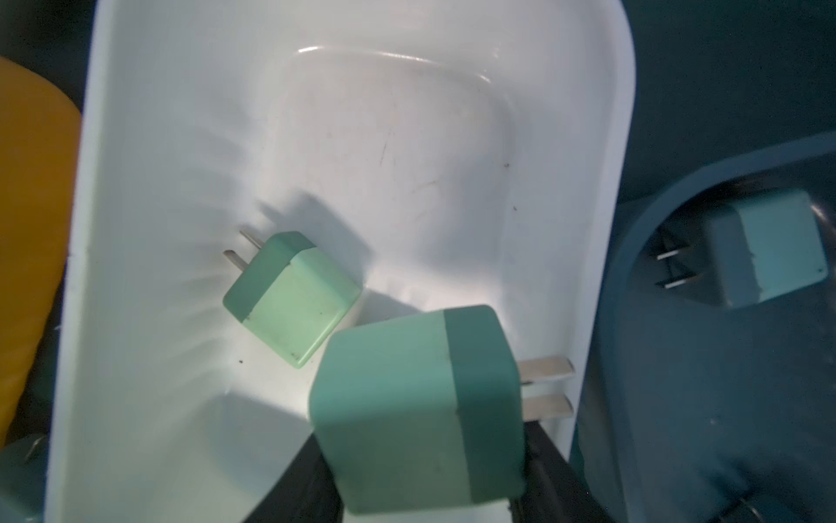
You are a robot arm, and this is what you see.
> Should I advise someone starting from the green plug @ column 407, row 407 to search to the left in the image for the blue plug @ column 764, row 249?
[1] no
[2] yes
1
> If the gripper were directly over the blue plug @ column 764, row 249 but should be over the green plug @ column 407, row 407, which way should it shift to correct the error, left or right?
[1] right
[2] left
2
